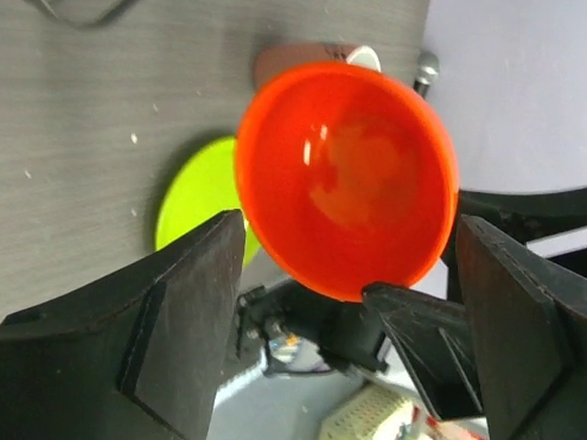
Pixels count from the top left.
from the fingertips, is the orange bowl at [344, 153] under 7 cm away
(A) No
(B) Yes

A

